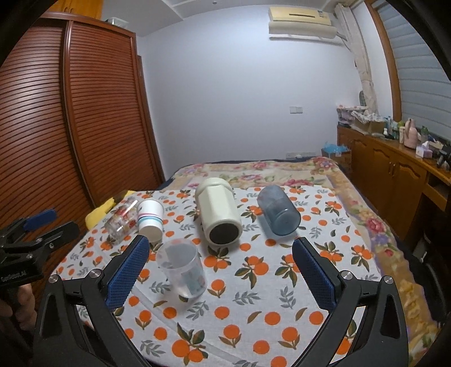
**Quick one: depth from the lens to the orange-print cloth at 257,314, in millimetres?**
182 mm.

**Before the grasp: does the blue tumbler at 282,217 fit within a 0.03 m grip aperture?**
No.

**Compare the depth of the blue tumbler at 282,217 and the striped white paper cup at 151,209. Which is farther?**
The striped white paper cup.

